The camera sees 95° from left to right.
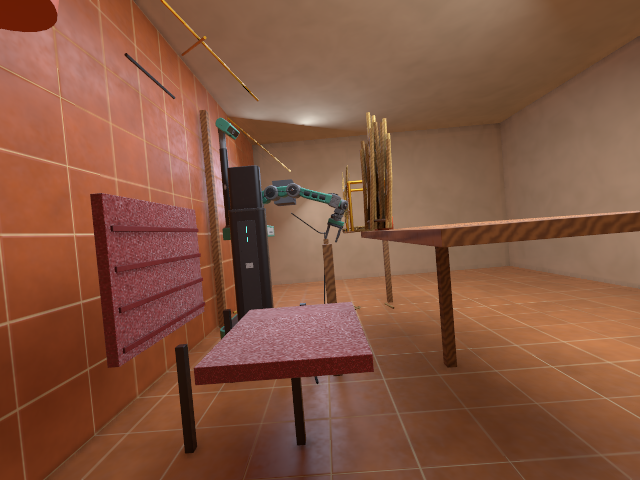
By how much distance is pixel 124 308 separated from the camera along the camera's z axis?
0.872m

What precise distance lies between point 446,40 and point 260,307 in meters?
2.720

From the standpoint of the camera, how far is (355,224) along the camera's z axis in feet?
16.340

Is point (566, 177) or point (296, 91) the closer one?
point (296, 91)

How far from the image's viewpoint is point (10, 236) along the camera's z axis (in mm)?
1027

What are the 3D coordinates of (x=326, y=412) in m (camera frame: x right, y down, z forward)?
(0.030, 0.785, 1.336)

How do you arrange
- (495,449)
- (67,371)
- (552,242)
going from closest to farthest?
(495,449)
(67,371)
(552,242)

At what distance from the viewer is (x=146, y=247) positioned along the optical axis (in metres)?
1.016

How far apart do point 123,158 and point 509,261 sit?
5.487 m

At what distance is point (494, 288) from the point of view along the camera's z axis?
11.290 feet

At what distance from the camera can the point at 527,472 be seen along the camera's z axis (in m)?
0.936

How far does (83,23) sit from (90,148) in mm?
624

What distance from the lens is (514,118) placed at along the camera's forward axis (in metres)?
4.540

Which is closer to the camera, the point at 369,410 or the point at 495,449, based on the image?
the point at 495,449

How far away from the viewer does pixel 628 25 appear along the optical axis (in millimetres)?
2569

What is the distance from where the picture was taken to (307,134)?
4.677m

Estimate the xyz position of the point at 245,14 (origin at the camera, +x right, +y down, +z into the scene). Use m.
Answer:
(-0.527, -1.594, 2.077)

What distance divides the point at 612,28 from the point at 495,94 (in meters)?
1.219

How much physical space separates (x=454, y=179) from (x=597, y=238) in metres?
2.092

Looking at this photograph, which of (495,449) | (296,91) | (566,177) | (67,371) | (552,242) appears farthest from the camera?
(552,242)

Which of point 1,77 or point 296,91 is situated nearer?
point 1,77

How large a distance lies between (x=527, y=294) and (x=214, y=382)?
332.6 centimetres

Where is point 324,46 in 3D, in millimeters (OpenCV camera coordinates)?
(38, -1651, 2507)
